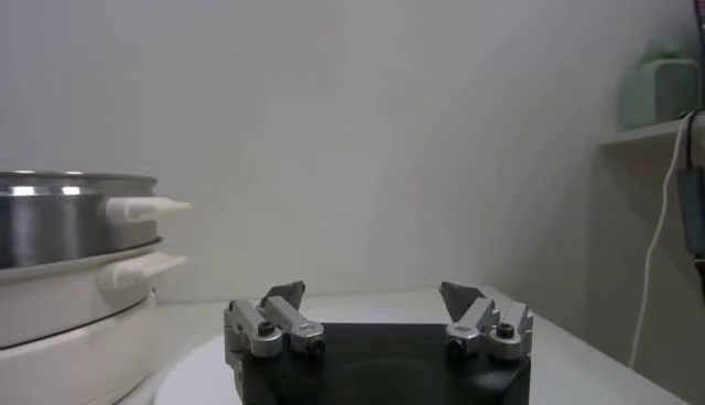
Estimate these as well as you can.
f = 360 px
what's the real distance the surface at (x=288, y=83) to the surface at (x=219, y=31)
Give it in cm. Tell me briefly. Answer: The distance from the surface at (x=288, y=83) to the surface at (x=219, y=31) is 15.8 cm.
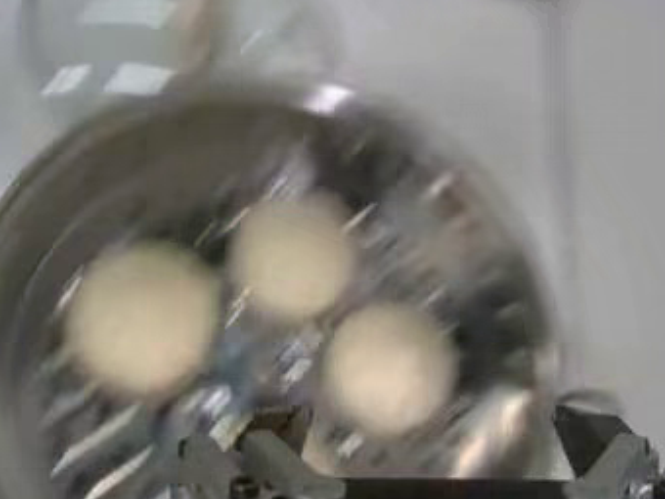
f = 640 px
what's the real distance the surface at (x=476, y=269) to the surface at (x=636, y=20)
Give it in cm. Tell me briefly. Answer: The distance from the surface at (x=476, y=269) to the surface at (x=636, y=20) is 40.8 cm.
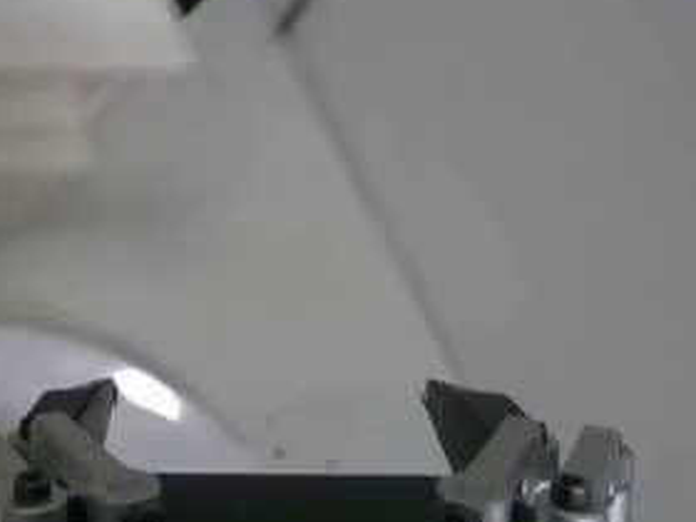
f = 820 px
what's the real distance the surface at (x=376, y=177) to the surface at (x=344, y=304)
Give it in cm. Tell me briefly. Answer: The distance from the surface at (x=376, y=177) to the surface at (x=344, y=304) is 10.8 cm.
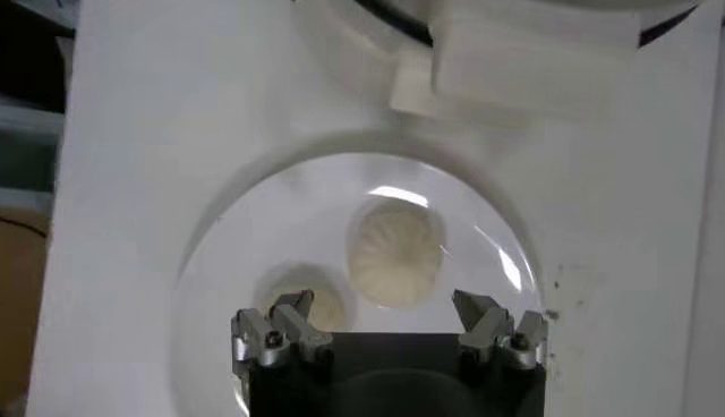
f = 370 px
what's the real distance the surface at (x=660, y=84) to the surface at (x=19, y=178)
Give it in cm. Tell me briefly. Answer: The distance from the surface at (x=660, y=84) to the surface at (x=19, y=178) is 108.2 cm.
